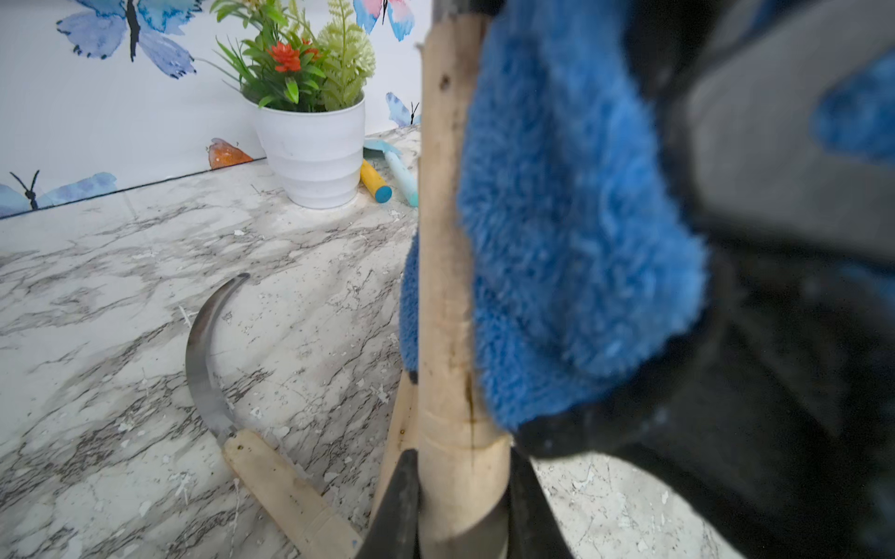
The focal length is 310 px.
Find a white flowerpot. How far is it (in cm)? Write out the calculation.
Location: (312, 144)
Edge pixels: (309, 113), (315, 208)
Apparent size = sqrt((315 - 309)**2 + (208 - 113)**2) = 95 px
True size ~ 11.0 cm
Depth = focal length * true size / apparent size = 310 * 11.0 / 95 = 35.9 cm
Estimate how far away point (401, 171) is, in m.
0.43
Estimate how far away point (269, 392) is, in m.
0.24
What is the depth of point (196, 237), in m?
0.34
